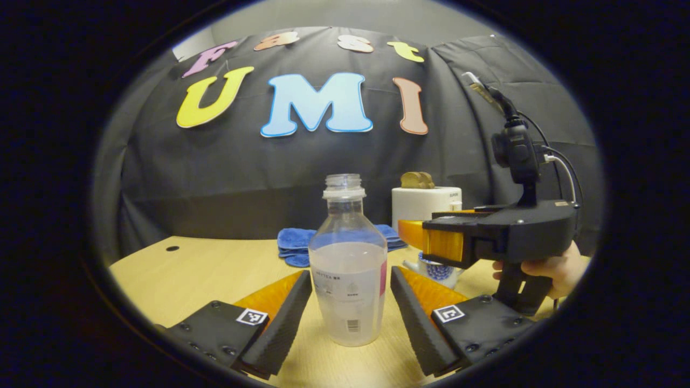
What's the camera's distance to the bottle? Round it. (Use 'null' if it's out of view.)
11 cm
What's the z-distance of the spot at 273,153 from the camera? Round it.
49 cm
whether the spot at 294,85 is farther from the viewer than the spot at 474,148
no
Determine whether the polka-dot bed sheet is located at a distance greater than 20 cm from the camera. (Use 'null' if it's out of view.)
null
